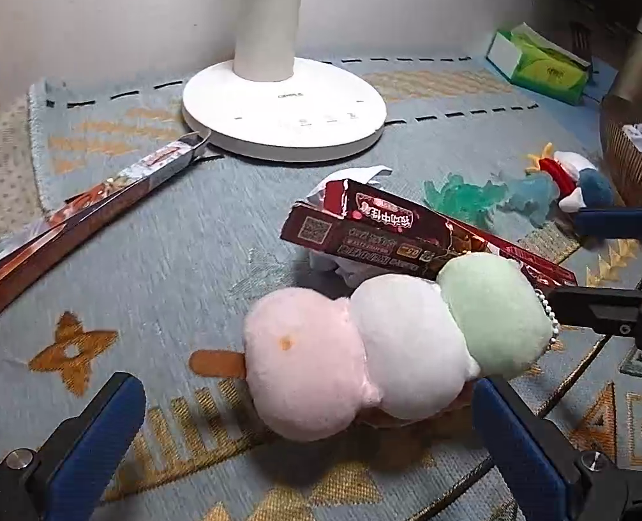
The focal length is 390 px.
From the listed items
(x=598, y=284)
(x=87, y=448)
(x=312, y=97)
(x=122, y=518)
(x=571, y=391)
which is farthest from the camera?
(x=312, y=97)

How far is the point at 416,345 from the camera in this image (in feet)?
0.397

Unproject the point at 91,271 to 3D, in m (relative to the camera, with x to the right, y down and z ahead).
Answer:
(-0.112, 0.005, 0.169)

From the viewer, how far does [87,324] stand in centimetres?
15.1

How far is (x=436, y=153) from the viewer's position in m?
0.284

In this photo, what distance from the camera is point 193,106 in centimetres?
24.7

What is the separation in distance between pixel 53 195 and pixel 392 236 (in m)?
0.189

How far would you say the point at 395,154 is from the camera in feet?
0.891

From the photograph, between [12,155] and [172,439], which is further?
[12,155]

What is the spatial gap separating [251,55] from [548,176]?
0.238m

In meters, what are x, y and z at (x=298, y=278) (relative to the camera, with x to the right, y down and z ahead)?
(-0.011, 0.009, 0.187)

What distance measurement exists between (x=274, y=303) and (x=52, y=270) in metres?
0.125

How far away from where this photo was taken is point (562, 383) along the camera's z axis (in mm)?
168

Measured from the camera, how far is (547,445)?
0.070m

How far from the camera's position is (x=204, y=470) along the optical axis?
0.123m

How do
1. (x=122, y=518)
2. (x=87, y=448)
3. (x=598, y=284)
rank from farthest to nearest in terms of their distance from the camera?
(x=598, y=284), (x=122, y=518), (x=87, y=448)

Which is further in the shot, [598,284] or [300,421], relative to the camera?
[598,284]

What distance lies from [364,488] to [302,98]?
253mm

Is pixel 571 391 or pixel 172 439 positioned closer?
pixel 172 439

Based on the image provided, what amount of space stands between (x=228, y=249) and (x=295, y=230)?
0.063m

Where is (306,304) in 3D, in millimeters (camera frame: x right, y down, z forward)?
(-5, 14, 128)

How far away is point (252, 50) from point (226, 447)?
267 millimetres

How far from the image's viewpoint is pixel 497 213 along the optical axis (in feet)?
0.815
